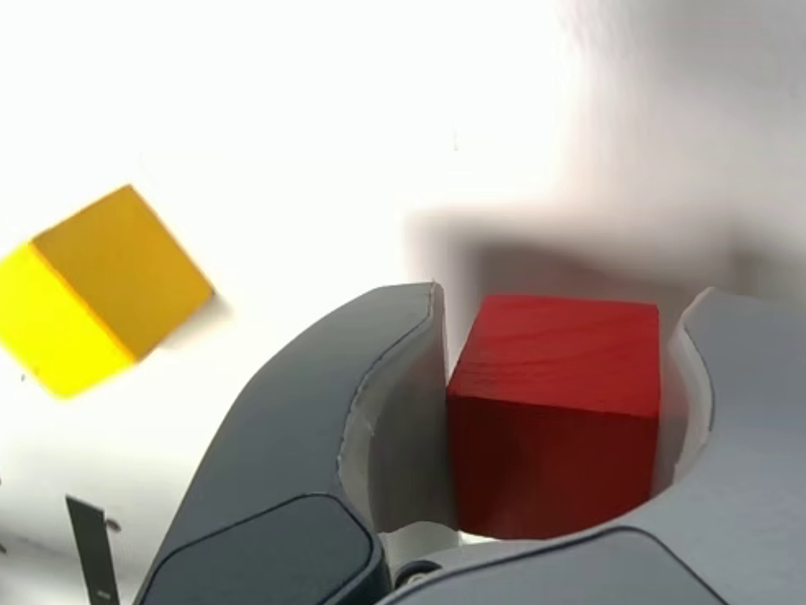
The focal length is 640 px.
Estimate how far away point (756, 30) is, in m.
0.13
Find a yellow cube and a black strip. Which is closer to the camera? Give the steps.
Yellow cube: at (89, 297), depth: about 16.5 cm
Black strip: at (89, 518), depth: about 30.4 cm
Comparison: 16.5 < 30.4
Closer to the camera: yellow cube
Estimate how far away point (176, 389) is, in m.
0.23
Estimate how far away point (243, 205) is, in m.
0.18
